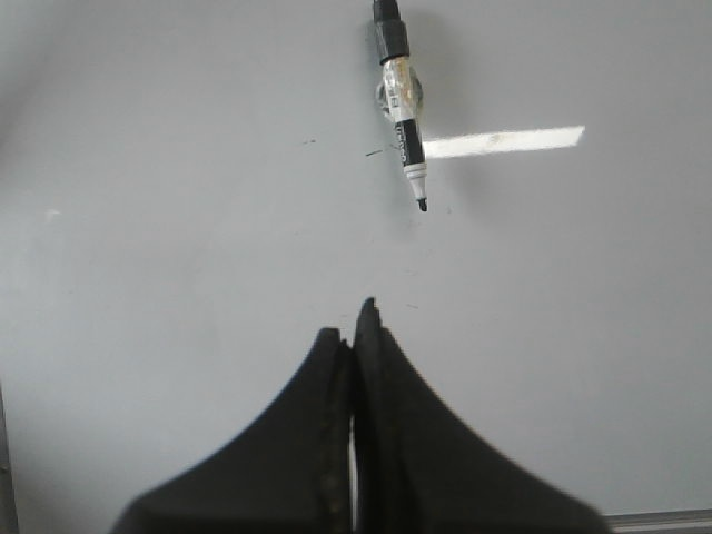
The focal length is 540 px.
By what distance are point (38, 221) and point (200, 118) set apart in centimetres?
13.2

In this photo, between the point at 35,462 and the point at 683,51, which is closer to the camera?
the point at 683,51

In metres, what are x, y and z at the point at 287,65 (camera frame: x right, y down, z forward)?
(-0.046, -0.118, 0.364)

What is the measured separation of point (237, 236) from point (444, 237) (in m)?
0.141

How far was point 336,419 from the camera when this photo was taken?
87mm

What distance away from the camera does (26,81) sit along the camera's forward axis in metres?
0.366

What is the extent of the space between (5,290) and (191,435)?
16.3cm

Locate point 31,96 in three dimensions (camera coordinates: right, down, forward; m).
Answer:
(-0.217, -0.097, 0.367)

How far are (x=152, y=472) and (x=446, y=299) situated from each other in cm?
24.0

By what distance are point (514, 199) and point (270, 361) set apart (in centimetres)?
20.0

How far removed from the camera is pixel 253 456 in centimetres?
7.0

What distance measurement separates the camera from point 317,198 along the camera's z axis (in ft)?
1.217

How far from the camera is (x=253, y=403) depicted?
1.254 feet

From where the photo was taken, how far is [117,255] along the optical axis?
0.376 meters

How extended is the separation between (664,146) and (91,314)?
402 mm

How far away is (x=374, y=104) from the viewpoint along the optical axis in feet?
1.200

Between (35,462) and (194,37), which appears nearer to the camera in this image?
(194,37)

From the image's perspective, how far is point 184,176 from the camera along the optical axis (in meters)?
0.371

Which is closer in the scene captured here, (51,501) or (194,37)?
(194,37)

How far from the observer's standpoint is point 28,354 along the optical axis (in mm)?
383

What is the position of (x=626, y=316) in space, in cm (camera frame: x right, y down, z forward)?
(18.2, 5.0, 37.1)
